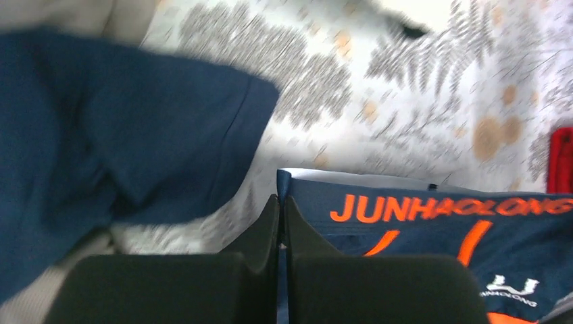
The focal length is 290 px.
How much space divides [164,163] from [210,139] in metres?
0.030

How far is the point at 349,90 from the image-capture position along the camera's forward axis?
23.2 cm

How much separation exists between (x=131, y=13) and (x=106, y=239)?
0.132 metres

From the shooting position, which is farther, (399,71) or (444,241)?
(399,71)

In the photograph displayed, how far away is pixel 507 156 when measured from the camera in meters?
0.317

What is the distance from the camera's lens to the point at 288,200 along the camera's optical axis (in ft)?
0.440

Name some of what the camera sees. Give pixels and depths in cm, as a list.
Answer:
- dark blue cloth (101, 135): 14.5 cm

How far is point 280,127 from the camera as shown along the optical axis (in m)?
0.214

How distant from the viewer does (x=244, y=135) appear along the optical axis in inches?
7.47

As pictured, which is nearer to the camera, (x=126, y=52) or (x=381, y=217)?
(x=126, y=52)

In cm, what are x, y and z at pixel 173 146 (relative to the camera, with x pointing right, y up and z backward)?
(-6.5, 1.0, -16.5)

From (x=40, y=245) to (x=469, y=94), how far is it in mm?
350

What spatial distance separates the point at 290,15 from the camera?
8.15 inches

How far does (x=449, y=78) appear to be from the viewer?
272mm

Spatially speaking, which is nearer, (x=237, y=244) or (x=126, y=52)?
(x=237, y=244)

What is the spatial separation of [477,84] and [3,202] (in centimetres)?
36.7

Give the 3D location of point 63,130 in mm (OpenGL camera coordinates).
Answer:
(-106, 16, -136)

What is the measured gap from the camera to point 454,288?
0.032 m
